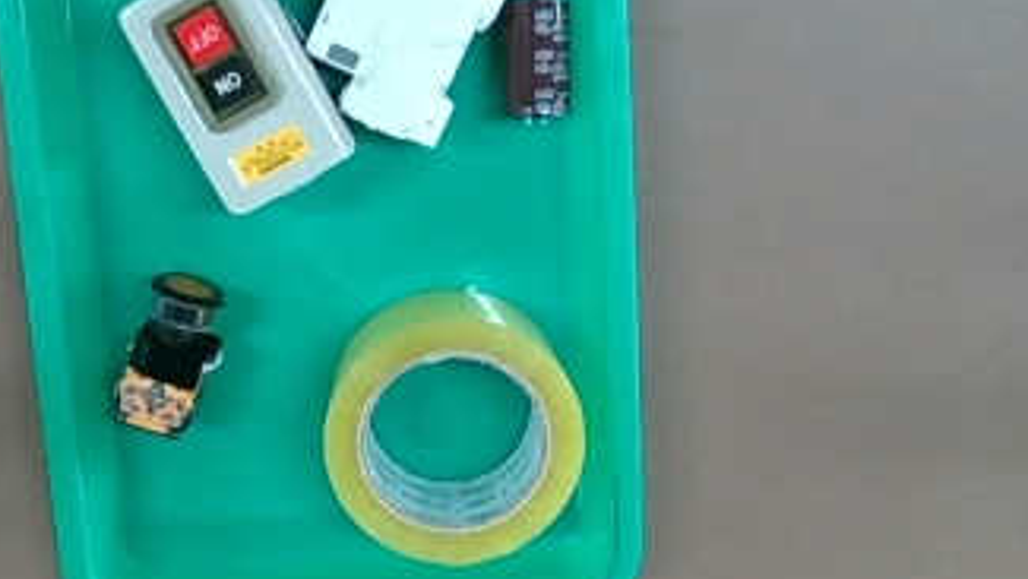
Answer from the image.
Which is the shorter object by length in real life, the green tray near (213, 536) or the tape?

tape

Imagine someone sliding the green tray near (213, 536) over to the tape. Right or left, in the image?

right

